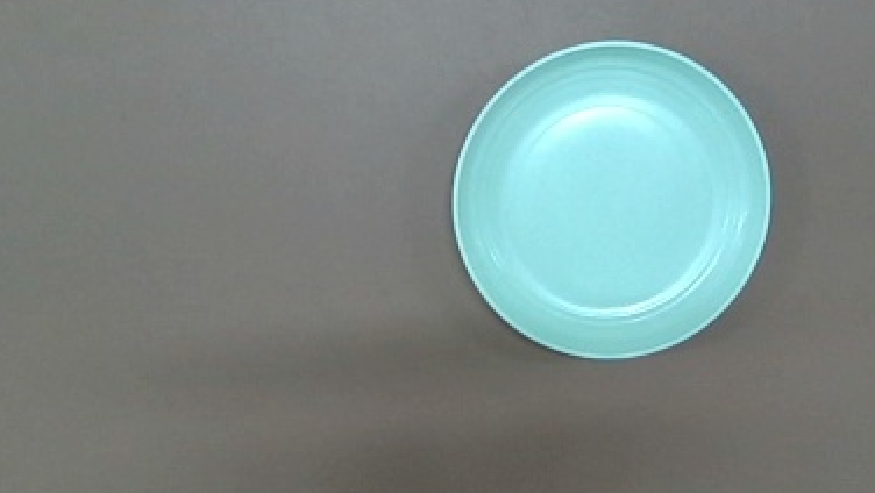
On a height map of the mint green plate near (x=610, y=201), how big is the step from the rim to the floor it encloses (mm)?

18

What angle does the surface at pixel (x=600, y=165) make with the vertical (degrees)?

89

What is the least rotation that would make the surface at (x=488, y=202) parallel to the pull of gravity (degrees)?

66

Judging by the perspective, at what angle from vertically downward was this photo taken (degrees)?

7

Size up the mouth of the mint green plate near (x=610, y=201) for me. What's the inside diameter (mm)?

184

